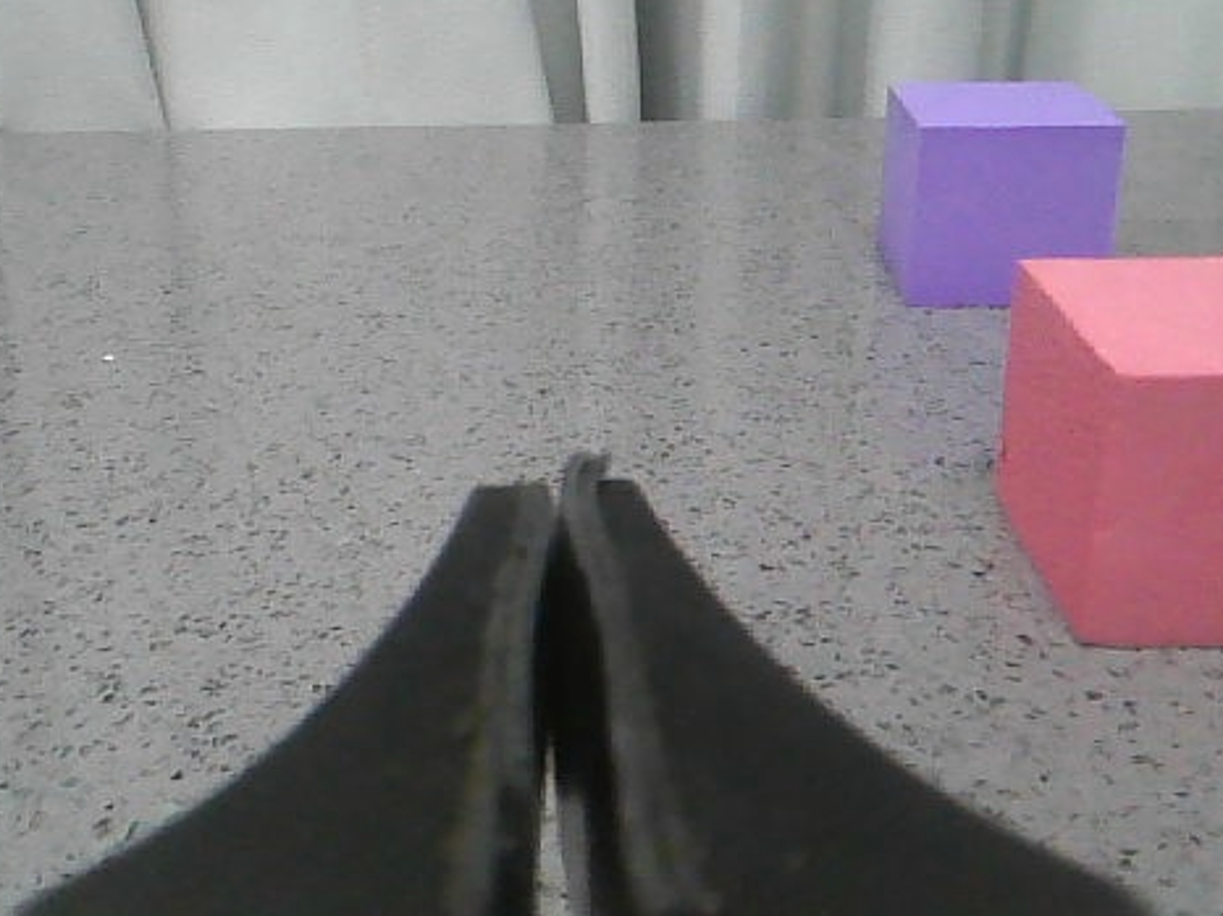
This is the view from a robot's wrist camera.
width of the purple cube near (1001, 187) in scene: 2.9in.
the purple cube near (1001, 187) vs the pinkish-red cube near (1203, 447) farther: The purple cube.
the purple cube near (1001, 187) / the pinkish-red cube near (1203, 447) distance: 6.8in.
